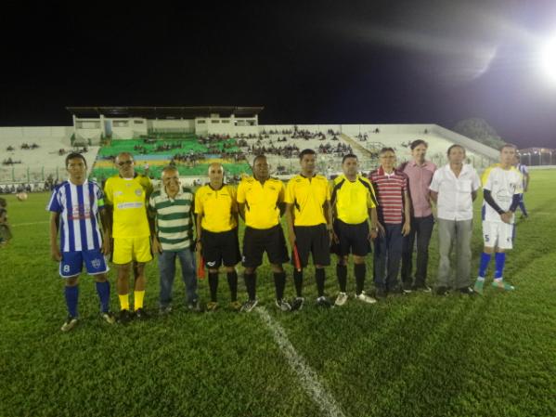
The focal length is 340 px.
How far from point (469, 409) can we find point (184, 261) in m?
3.30

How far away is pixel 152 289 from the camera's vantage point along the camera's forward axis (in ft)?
17.7

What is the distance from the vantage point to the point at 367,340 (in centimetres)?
354

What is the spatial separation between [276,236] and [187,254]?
1.16 metres

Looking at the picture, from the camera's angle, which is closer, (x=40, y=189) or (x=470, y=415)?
(x=470, y=415)

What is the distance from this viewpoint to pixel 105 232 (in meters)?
4.15

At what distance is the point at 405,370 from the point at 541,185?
2569 centimetres

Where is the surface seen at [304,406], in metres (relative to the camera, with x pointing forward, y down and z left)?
(2.63, 1.51, -0.21)

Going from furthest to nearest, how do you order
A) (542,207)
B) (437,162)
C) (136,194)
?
(437,162) → (542,207) → (136,194)

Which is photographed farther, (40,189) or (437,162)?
(437,162)

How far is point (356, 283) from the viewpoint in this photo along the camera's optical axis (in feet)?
15.4

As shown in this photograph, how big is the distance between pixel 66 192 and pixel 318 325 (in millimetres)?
3296

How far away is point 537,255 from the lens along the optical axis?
260 inches

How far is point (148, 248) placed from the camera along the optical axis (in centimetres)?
426

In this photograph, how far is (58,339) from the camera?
3781 millimetres

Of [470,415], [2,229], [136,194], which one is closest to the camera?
[470,415]

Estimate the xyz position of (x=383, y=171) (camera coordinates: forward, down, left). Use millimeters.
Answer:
(4878, -528, -1502)

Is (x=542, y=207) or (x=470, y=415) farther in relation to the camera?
(x=542, y=207)

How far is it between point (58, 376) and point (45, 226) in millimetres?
10782

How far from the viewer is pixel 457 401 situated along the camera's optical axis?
262 centimetres

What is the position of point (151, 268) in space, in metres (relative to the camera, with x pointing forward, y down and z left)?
(6.59, 1.16, 2.42)

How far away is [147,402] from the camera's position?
8.89 feet

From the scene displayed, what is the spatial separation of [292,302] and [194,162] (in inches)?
1342
